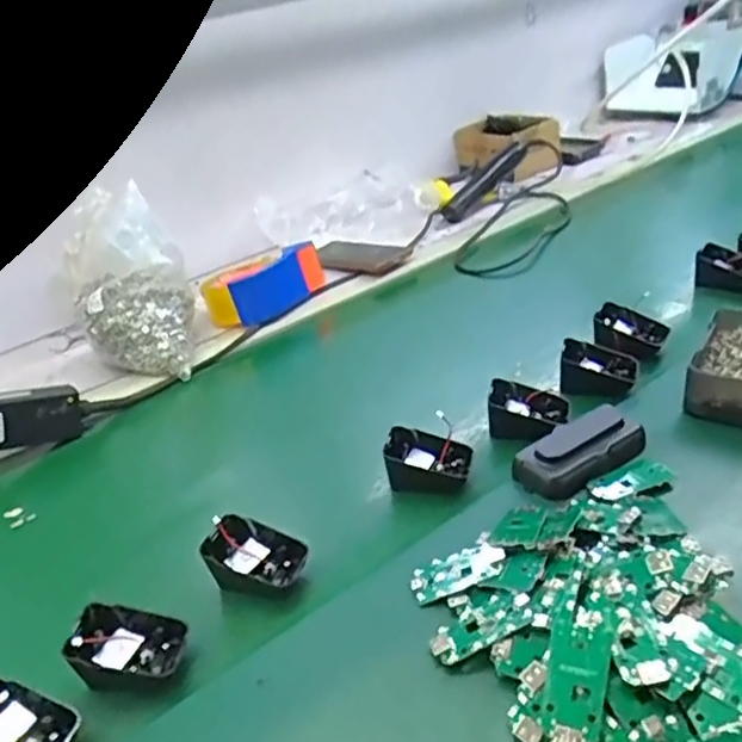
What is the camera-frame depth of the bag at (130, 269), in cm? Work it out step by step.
Edges: (131, 180), (181, 380)
Physical size across the line of sight ≈ 23.8 cm
Apparent size = √((181 − 131)² + (380 − 180)²) = 206 px
Focal length ≈ 690 px
Distance = focal length × physical size / apparent size = 690 × 23.8 / 206 = 79.7 cm
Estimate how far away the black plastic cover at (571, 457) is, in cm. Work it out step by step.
Edges: (524, 489), (636, 422)
Physical size across the line of sight ≈ 10.2 cm
Apparent size = √((636 − 524)² + (489 − 422)²) = 131 px
Distance = focal length × physical size / apparent size = 690 × 10.2 / 131 = 53.7 cm
